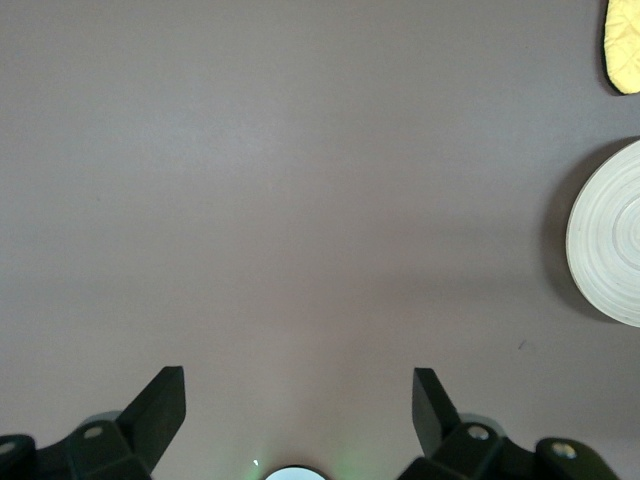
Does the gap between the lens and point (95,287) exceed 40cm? yes
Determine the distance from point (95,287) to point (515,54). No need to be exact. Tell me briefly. 78cm
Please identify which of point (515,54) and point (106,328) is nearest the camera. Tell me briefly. Point (515,54), I think.
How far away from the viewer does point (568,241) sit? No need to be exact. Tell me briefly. Estimated at 58cm.
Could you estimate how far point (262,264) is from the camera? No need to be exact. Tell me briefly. The depth is 65cm.
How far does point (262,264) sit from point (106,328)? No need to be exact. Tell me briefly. Close to 31cm.
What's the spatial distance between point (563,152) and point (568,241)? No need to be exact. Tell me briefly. That's roughly 14cm.
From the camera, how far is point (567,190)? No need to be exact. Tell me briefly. 61cm, roughly.
